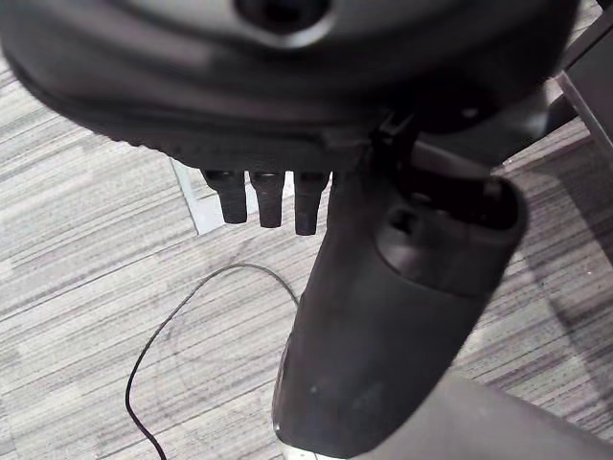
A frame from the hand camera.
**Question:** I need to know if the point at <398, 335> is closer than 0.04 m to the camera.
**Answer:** No.

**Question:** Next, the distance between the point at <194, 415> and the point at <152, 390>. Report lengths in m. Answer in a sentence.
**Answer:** The distance from the point at <194, 415> to the point at <152, 390> is 0.104 m.

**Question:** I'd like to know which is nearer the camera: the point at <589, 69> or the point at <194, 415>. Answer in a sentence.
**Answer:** Weighing the point at <589, 69> against the point at <194, 415> for camera distance, the nearer is the point at <589, 69>.

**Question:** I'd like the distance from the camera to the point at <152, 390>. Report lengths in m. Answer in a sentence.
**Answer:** From the lens, the point at <152, 390> is about 0.608 m away.

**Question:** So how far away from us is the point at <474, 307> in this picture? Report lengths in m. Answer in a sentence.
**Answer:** The point at <474, 307> appears at a camera distance of 0.066 m.

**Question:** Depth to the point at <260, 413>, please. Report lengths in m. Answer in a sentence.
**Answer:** The depth at the point at <260, 413> is 0.597 m.

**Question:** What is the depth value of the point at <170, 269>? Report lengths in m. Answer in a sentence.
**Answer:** The camera is separated from the point at <170, 269> by 0.633 m.

